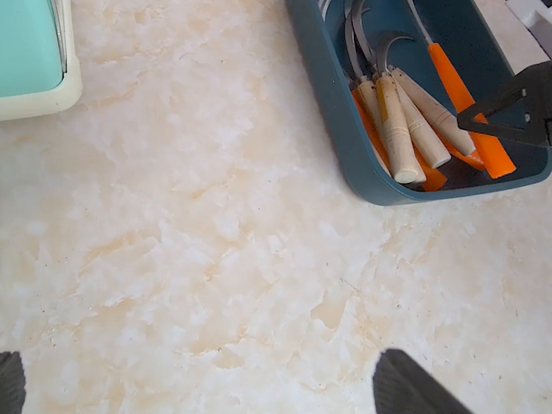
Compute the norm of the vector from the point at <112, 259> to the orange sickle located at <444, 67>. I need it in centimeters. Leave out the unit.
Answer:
42.8
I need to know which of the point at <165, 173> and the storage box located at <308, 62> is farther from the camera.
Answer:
storage box located at <308, 62>
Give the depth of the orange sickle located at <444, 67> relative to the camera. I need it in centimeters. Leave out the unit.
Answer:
49.8
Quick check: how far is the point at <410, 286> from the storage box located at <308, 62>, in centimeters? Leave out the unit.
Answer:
26.2
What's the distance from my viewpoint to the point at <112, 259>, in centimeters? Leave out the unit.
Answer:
33.9
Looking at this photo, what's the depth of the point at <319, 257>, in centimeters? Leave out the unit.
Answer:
42.9
